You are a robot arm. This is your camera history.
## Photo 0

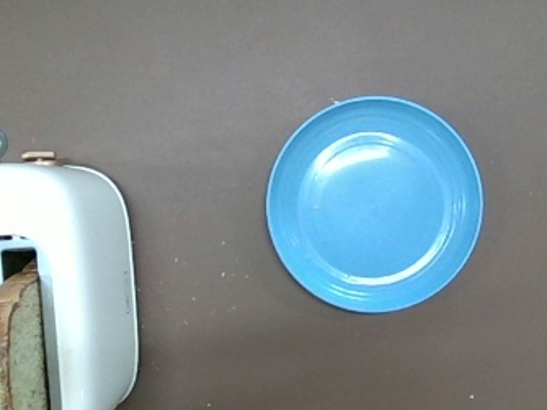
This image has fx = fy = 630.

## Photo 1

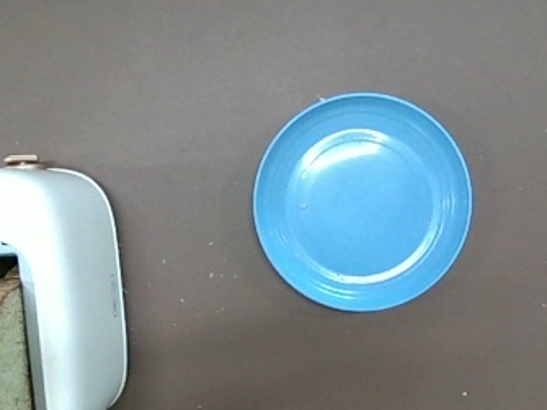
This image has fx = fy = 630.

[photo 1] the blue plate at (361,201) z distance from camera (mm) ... 591
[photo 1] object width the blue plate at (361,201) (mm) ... 199
